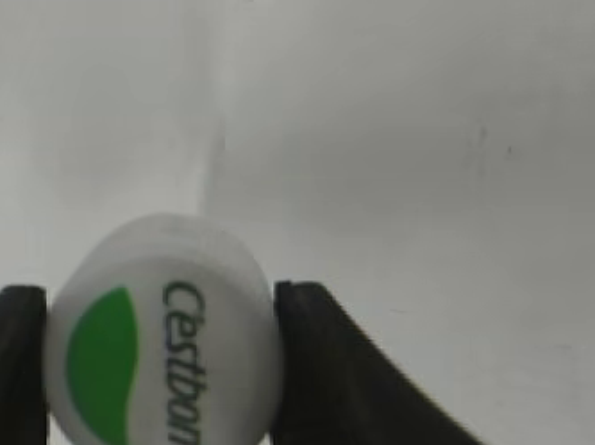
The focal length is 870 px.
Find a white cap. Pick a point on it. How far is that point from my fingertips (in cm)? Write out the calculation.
Where the fingertips would meet: at (163, 353), depth: about 12.1 cm
White cap: at (167, 377), depth: about 10.0 cm
Ahead = object depth - fingertip depth = 10.0 - 12.1 = -2.1 cm
Right of the fingertips: about 0.1 cm
Down from the fingertips: about -0.2 cm
Total distance = sqrt(ahead^2 + right^2 + down^2) = sqrt((-2.1)^2 + 0.1^2 + (-0.2)^2) = 2.1 cm
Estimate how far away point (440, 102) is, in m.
0.14
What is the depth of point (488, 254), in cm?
14.3
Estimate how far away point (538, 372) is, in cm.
14.5
